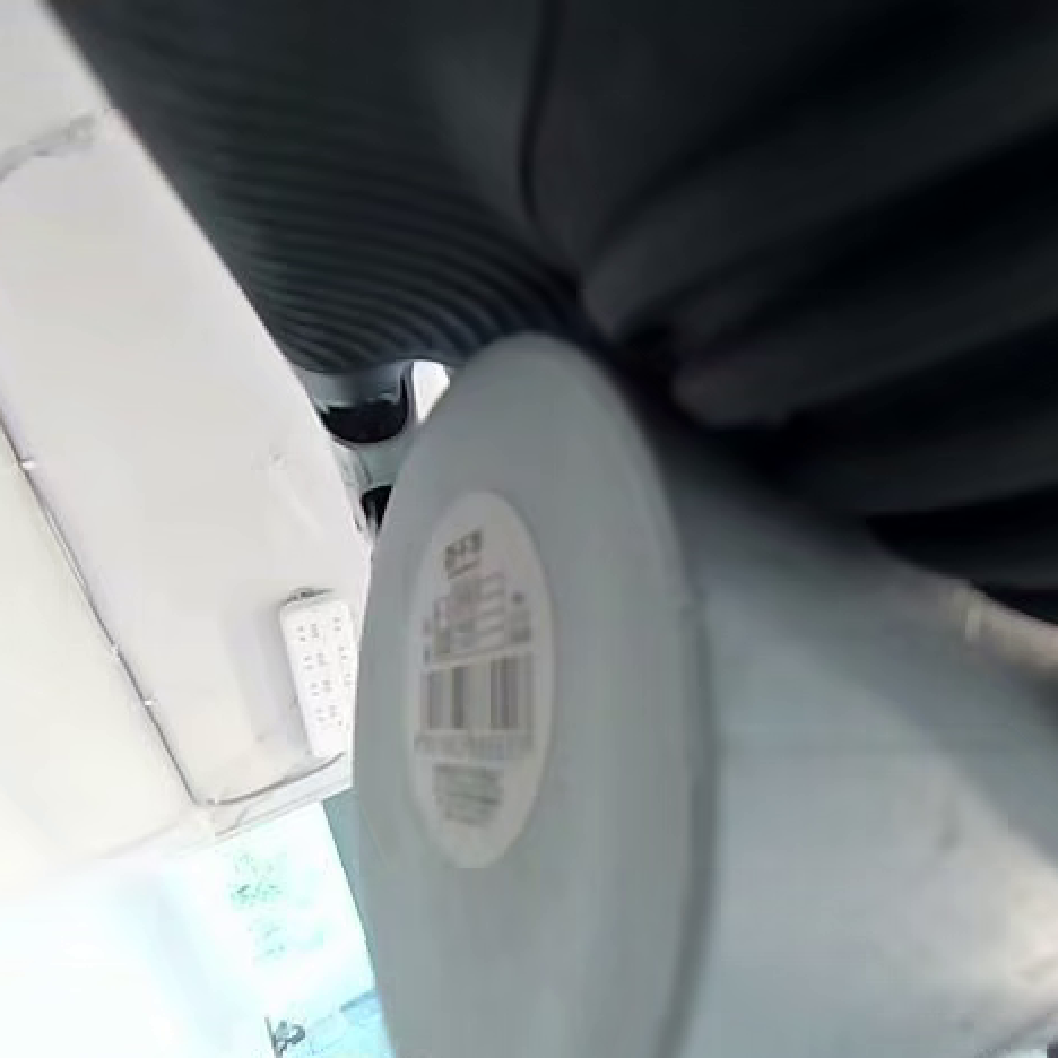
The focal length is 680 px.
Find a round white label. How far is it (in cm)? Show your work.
Position in the image: (482, 661)
Edges: (473, 867), (486, 494)
Size in pixels = sqrt((486 - 473)**2 + (867 - 494)**2) = 373 px
True size ~ 4.2 cm
Depth = focal length * true size / size in pixels = 680 * 4.2 / 373 = 7.7 cm
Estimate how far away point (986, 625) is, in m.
0.068
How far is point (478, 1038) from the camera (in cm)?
7.2
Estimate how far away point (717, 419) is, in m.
0.061
